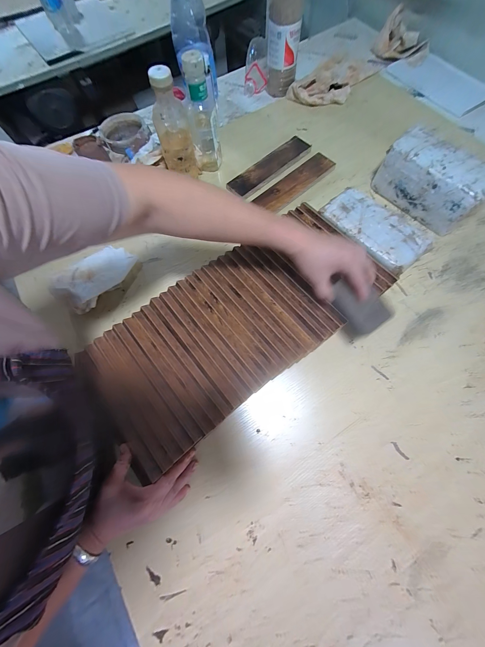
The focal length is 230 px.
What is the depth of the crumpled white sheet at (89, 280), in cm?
48.5
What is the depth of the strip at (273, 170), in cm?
57.8
